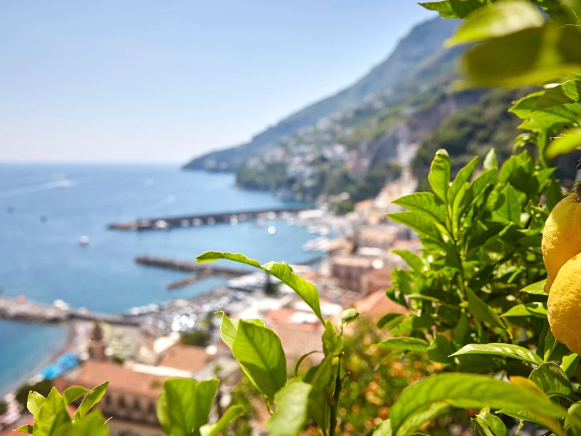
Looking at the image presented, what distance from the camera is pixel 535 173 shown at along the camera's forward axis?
2.25 ft

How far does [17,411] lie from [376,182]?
107 ft

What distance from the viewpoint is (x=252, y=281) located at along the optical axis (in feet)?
77.1

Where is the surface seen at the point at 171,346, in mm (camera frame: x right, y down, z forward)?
(-4269, 4587, 15198)

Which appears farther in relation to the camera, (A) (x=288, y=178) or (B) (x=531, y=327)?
(A) (x=288, y=178)

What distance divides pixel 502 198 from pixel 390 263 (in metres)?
14.8

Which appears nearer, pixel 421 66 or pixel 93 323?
pixel 93 323

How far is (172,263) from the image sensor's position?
27.3 metres

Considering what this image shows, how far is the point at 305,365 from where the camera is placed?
2925 millimetres

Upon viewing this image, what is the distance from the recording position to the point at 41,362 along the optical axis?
1612 centimetres

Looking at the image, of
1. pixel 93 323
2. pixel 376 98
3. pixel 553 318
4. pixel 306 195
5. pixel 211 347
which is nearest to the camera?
pixel 553 318

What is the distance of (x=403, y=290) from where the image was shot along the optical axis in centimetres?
73

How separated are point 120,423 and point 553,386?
1075 cm

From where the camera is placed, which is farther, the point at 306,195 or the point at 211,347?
the point at 306,195

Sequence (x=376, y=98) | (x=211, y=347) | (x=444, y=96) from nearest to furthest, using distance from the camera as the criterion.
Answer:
(x=211, y=347) → (x=444, y=96) → (x=376, y=98)

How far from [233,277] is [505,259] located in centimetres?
2572

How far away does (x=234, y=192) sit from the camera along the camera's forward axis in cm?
5857

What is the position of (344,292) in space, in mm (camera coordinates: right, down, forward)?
(2109, 2918, 16950)

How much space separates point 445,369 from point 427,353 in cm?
31

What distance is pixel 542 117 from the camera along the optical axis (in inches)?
25.2

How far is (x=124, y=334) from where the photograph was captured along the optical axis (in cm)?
1835

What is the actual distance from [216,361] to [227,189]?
51.6 metres

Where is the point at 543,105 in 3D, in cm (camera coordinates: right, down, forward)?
(27, -12, 47)
